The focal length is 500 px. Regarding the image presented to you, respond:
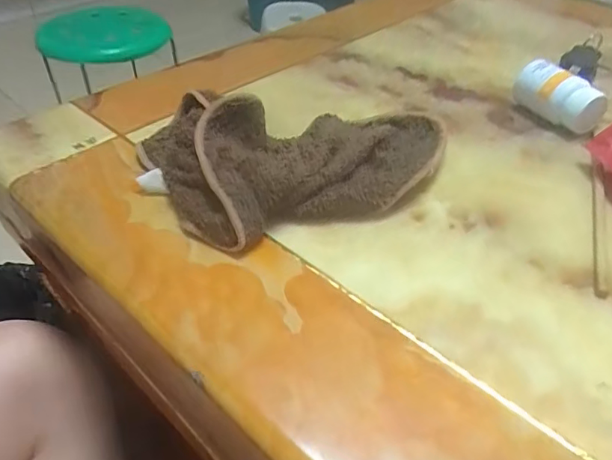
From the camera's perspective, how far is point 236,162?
0.33 metres

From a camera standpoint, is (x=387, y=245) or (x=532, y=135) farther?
(x=532, y=135)

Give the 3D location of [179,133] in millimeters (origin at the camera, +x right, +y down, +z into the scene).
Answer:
(-97, -73, 382)

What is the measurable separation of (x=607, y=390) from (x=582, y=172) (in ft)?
0.67

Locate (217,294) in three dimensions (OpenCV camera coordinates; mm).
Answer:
(-52, 38, 295)

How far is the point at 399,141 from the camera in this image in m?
0.42

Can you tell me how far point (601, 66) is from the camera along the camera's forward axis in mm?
538

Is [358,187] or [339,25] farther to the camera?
[339,25]

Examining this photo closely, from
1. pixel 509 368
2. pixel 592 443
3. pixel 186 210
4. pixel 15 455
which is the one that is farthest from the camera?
pixel 15 455

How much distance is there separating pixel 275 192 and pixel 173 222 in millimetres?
74

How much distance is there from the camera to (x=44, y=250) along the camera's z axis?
1.234 ft

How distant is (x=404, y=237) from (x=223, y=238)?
0.12 metres

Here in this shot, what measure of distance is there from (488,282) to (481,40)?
400mm

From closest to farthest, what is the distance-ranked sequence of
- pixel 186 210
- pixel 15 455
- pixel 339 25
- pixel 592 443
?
pixel 592 443
pixel 186 210
pixel 15 455
pixel 339 25

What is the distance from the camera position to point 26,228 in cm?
38.1

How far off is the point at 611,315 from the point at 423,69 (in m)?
0.33

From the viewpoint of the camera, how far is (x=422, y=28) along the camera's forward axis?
625 millimetres

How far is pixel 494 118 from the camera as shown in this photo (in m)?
0.46

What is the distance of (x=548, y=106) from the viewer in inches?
17.32

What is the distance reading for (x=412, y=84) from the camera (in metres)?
0.51

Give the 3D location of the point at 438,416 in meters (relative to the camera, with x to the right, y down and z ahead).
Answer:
(0.063, 0.088, 0.240)

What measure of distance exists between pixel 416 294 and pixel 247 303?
0.10 metres

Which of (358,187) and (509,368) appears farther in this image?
(358,187)
